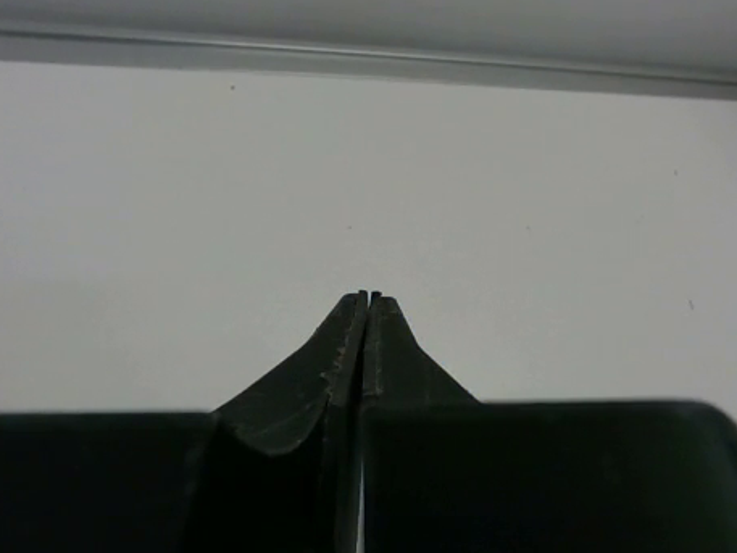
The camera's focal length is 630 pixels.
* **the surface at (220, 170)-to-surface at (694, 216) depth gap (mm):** 99
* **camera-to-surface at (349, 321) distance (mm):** 125
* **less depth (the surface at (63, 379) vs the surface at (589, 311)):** surface at (63, 379)
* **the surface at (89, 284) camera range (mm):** 348
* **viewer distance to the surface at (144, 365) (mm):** 334
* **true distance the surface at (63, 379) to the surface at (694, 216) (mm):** 468
